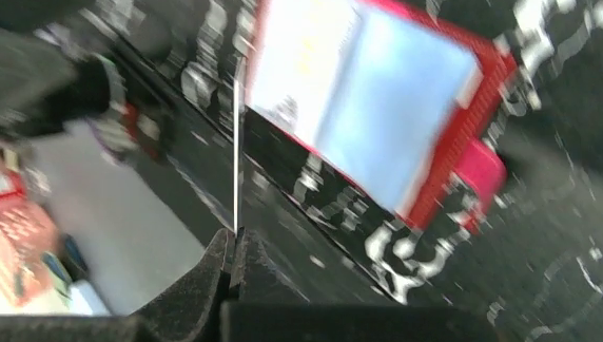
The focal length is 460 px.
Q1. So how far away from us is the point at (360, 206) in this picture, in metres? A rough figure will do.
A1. 0.29 metres.

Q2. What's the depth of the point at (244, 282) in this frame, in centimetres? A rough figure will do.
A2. 9 centimetres.

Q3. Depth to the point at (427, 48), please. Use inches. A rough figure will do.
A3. 9 inches.

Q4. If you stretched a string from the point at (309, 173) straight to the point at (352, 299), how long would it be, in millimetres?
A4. 93 millimetres.

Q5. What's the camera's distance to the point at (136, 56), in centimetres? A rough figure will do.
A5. 43 centimetres.

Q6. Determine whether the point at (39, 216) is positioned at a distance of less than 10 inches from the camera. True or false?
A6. False.

